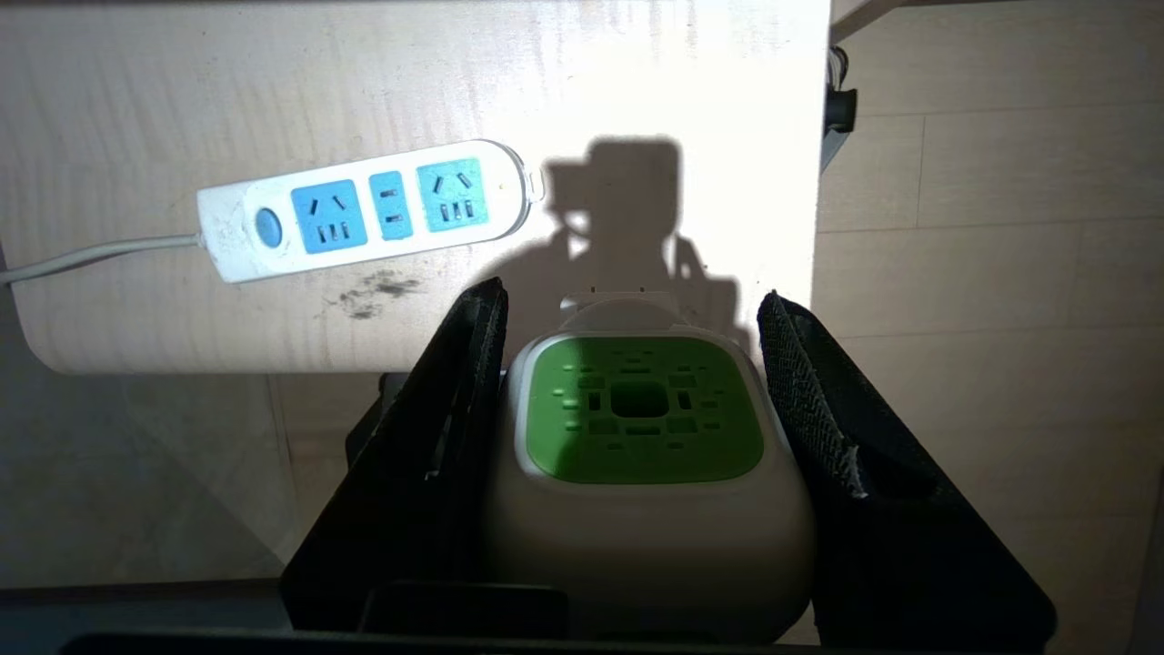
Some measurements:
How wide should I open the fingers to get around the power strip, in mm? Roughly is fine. approx. 54 millimetres
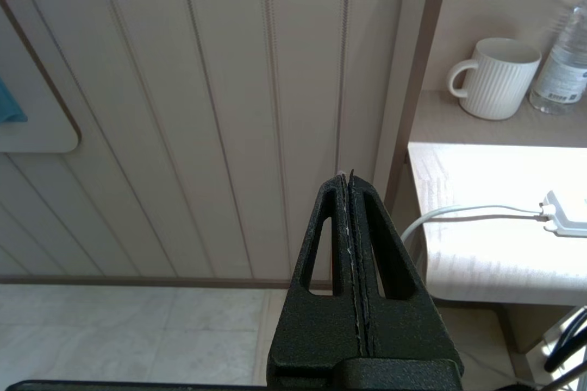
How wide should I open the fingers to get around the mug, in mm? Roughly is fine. approx. 111 millimetres
